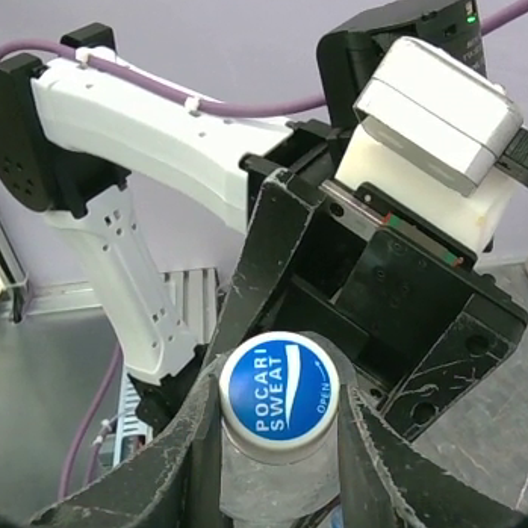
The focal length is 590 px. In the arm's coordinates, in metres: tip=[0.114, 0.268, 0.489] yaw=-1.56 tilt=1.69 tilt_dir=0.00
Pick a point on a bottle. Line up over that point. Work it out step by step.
Bottle: at (279, 378)
Where the gripper would land: (283, 402)
Offset right in the picture: about -0.001 m
Offset up in the picture: about 0.000 m
Picture right, in the arm's axes = (cos(yaw), sin(yaw)) = (cos(-1.56), sin(-1.56)) = (0.011, -1.000)
Picture up, in the arm's axes = (-sin(yaw), cos(yaw)) = (1.000, 0.011)
Move = offset right * picture right + offset up * picture up = -0.001 * (0.011, -1.000) + 0.000 * (1.000, 0.011) = (0.000, 0.001) m
New position = tip + move = (0.114, 0.268) + (0.000, 0.001) = (0.114, 0.269) m
Length of the move = sqrt(0.000^2 + 0.001^2) = 0.001 m
Lined up already (within 0.02 m)? 0.001 < 0.02, so yes
